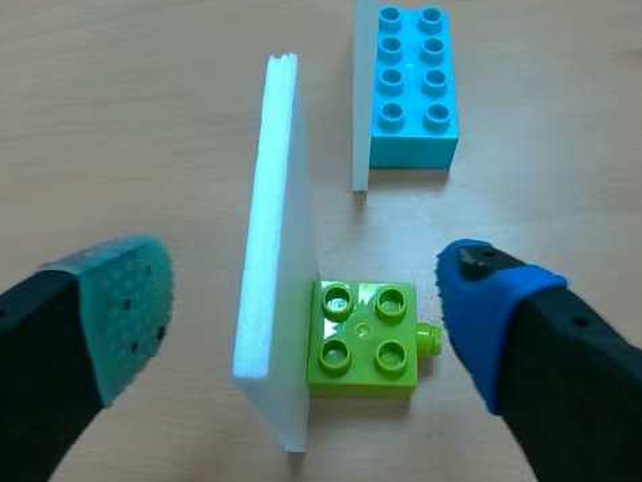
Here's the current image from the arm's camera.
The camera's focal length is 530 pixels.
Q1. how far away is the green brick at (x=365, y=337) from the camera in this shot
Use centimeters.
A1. 16 cm

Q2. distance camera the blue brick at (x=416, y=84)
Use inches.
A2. 8 in

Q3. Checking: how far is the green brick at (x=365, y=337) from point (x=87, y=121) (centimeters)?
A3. 16 cm

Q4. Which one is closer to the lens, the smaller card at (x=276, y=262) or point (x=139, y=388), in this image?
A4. the smaller card at (x=276, y=262)

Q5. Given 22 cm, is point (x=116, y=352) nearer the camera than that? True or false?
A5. true

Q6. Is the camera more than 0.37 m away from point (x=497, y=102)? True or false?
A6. false

